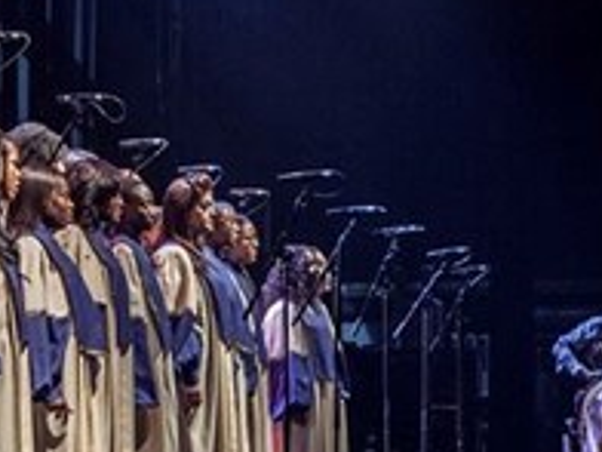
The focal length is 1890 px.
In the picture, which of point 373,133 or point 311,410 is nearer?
point 311,410

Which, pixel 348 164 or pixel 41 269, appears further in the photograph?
pixel 348 164

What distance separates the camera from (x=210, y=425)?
9.79 m

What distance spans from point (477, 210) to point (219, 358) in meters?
10.4

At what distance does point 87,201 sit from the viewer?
8670mm

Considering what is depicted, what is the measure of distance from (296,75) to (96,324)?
37.4ft

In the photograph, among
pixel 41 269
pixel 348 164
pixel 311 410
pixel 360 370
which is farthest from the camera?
pixel 348 164

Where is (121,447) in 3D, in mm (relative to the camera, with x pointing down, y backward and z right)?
(989, -8429, -803)

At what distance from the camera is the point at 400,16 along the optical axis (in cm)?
2002

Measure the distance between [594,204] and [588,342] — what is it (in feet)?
19.5

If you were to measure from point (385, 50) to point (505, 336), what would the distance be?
3.30 metres

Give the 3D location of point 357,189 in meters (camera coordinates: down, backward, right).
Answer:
(-0.38, -19.77, 0.60)

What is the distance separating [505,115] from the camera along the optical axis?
2034 cm

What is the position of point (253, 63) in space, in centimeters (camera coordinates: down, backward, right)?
(-160, -1863, -47)

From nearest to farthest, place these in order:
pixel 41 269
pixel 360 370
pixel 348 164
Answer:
pixel 41 269, pixel 360 370, pixel 348 164

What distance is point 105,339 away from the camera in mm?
8301

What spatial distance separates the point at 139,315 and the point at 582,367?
6.22 m

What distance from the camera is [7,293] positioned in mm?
7376

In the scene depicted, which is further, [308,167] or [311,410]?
[308,167]

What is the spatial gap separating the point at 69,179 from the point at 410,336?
29.3ft

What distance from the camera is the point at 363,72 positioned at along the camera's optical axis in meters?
20.0

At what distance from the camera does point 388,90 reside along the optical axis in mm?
20103

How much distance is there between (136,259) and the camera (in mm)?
8992
